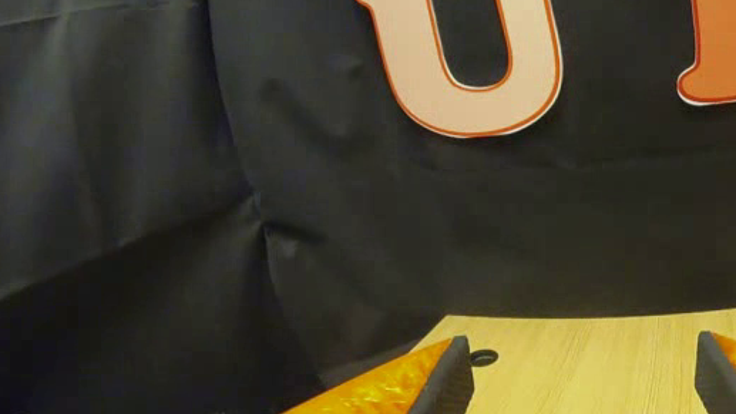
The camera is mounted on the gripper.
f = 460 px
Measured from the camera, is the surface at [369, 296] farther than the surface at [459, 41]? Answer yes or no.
yes
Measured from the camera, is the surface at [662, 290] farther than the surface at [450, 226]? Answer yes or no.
no
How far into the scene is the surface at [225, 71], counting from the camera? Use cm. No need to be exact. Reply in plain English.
In this image, the depth of the surface at [225, 71] is roughly 76 centimetres.
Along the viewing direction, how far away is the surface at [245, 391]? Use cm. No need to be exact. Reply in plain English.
The surface at [245, 391] sits 78 centimetres from the camera.
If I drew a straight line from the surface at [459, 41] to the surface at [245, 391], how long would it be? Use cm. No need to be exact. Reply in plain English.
The distance separating the surface at [459, 41] and the surface at [245, 391] is roughly 77 centimetres.
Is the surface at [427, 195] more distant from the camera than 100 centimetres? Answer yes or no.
no
